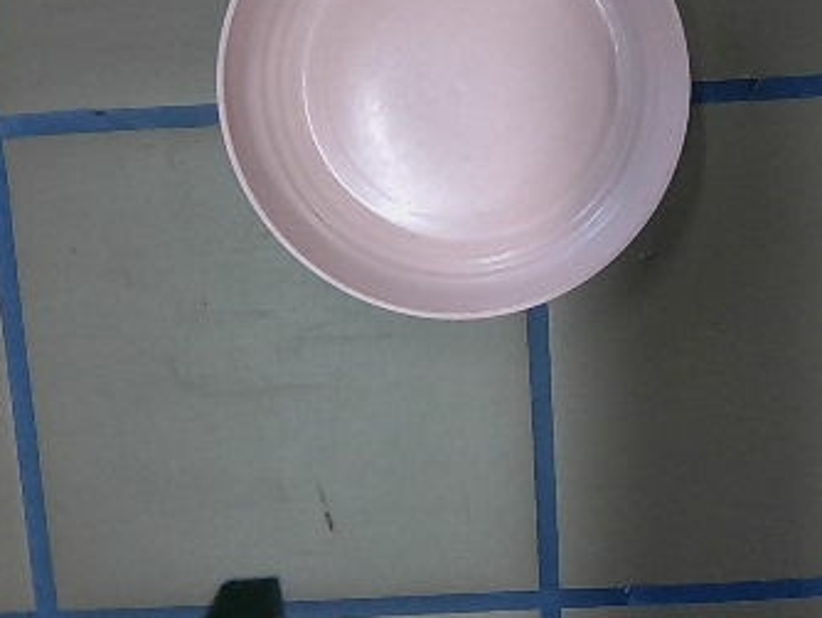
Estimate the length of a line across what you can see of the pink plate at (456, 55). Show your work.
True size ≈ 20.7 cm
Opposite edges: (220, 82), (687, 82)
Size in pixels = 687 − 220 = 467 px
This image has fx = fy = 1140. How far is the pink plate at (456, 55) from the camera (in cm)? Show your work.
Depth = focal length × true size / size in pixels = 1140 × 20.7 / 467 = 50.5 cm
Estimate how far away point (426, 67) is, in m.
0.507
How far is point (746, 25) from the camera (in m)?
0.504
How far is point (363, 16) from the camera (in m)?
0.504
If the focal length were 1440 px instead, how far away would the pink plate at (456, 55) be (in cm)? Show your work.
Depth = focal length × true size / size in pixels = 1440 × 20.7 / 467 = 63.8 cm
